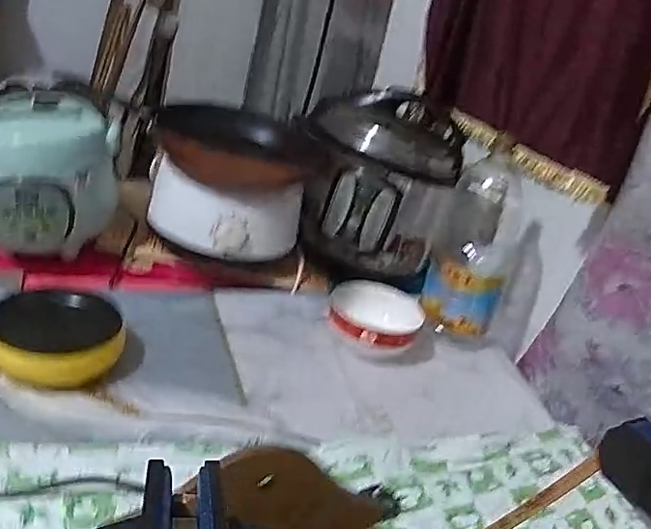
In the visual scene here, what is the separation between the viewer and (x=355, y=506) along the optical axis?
0.908ft

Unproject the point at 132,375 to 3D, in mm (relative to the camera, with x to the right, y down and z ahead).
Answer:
(-201, 117, 593)

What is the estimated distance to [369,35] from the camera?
2343 mm

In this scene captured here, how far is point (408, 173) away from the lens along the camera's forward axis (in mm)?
866

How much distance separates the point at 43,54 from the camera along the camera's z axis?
2014 mm

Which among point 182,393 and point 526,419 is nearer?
point 182,393

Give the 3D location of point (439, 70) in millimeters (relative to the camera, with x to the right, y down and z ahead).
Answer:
(215, -343, 1014)

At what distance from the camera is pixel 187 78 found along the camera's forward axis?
6.973ft

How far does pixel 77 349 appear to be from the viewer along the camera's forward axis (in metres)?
0.540

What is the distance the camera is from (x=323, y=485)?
10.32 inches

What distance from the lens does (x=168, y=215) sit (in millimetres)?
813

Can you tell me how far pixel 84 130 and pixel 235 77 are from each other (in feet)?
5.171

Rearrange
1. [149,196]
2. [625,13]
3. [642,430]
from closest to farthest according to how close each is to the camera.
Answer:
1. [642,430]
2. [625,13]
3. [149,196]

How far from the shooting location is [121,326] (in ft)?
1.940

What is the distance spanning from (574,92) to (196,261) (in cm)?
58.4

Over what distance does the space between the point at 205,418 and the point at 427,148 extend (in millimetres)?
546

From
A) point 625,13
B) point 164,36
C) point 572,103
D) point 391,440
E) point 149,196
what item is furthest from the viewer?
point 164,36

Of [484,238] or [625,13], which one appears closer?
[625,13]

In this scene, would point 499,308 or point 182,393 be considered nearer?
point 182,393

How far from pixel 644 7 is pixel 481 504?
586mm

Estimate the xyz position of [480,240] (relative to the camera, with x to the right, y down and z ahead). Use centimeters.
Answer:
(21.7, -3.6, 81.1)

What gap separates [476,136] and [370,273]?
1.046 feet

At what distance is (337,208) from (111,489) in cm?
55.6
